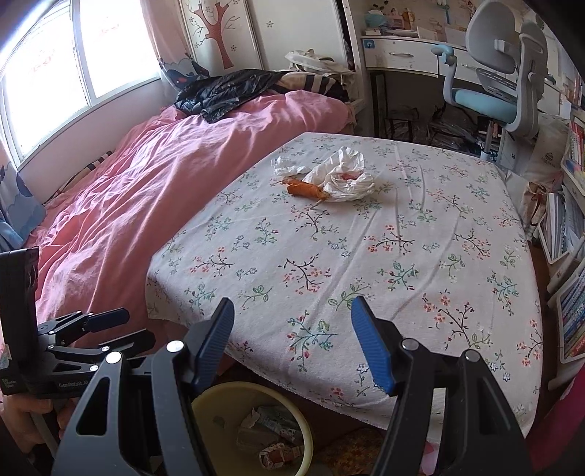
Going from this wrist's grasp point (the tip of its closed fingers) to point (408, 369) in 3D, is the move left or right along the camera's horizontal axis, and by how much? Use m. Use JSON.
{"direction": "right", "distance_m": 0.037}

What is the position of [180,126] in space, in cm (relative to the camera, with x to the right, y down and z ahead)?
(-40.6, -43.6, 66.0)

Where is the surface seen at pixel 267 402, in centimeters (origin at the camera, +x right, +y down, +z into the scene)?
(-5.6, 35.7, 42.5)

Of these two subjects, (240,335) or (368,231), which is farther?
(368,231)

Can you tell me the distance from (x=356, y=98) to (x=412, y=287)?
45.45 inches

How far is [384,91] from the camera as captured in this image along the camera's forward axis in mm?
1265

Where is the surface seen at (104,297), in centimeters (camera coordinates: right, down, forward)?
(-28.1, 7.7, 24.2)

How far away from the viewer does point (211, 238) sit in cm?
29.6

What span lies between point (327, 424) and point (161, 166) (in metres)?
0.673

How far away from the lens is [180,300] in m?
0.236

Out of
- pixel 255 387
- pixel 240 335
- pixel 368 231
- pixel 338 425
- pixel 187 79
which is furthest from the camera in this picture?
pixel 187 79

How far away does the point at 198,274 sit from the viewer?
0.249 m

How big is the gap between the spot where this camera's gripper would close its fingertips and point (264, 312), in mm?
80

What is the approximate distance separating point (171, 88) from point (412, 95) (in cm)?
168.5

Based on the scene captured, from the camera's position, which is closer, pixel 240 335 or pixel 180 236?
pixel 240 335

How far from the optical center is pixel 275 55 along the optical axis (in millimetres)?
1024

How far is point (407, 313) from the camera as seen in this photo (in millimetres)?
173

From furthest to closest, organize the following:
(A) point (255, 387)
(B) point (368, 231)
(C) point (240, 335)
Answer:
1. (A) point (255, 387)
2. (B) point (368, 231)
3. (C) point (240, 335)

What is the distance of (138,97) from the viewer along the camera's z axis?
1.002 meters

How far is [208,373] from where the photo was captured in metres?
0.070

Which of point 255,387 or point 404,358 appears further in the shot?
point 255,387

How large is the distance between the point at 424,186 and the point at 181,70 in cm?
157.7

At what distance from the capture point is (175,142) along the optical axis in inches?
20.36

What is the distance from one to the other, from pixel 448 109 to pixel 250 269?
5.506ft

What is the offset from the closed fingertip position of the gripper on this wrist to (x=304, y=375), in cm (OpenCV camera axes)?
(0.8, 6.6, 3.0)

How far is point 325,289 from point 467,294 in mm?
146

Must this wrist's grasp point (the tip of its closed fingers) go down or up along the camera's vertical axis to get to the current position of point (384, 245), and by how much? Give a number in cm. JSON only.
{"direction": "up", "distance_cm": 3.7}
